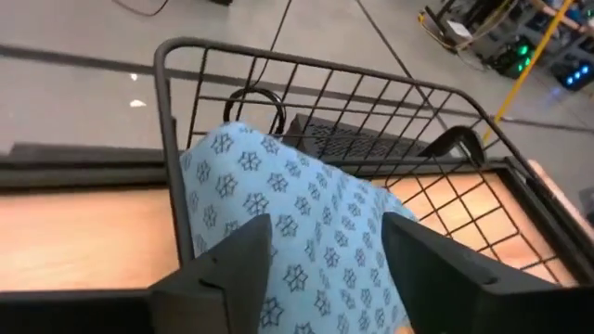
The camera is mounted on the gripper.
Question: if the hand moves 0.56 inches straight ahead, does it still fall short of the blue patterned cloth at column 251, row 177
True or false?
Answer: true

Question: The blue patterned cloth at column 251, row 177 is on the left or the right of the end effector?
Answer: Left, that's it.

